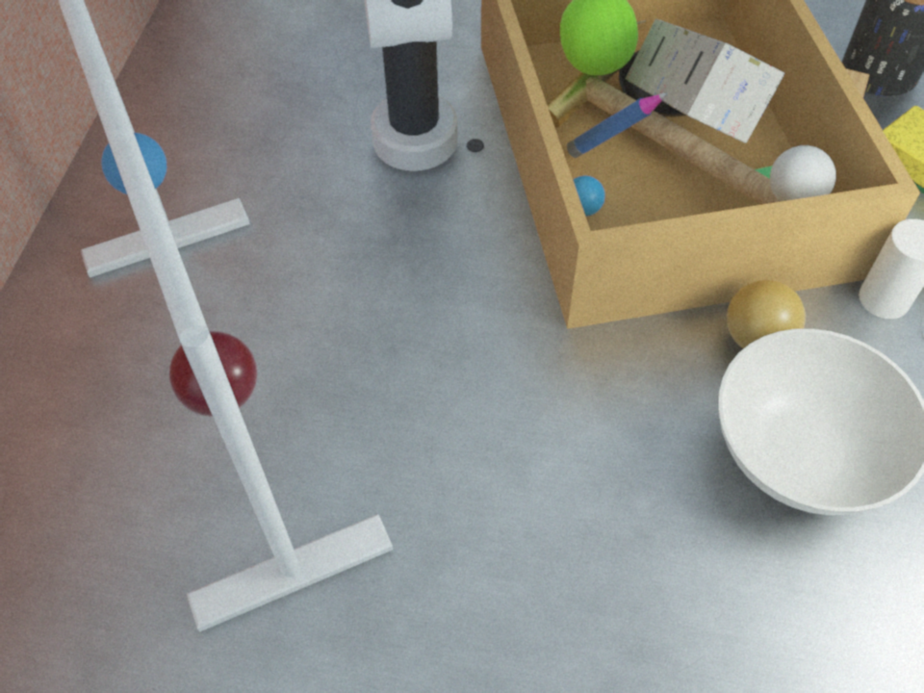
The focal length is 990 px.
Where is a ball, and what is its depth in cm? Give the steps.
Position in the image: (589, 193)
Edge pixels: (585, 176), (597, 210)
Size in pixels = √((597 - 585)² + (210 - 176)²) = 36 px
Actual size ≈ 3.5 cm
Distance from the camera = focal length · actual size / size in pixels = 990 · 3.5 / 36 = 96.2 cm
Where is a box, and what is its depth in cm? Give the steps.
Position in the image: (705, 78)
Edge pixels: (686, 113), (721, 43)
Size in pixels = √((721 - 686)² + (113 - 43)²) = 78 px
Actual size ≈ 6.6 cm
Distance from the camera = focal length · actual size / size in pixels = 990 · 6.6 / 78 = 83.8 cm
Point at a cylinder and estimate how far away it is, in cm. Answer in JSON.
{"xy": [896, 272], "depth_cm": 87.0}
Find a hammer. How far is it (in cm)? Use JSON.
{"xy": [661, 135], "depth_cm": 99.6}
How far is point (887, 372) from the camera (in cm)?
82.4
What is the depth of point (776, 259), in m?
0.887
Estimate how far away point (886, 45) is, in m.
1.026
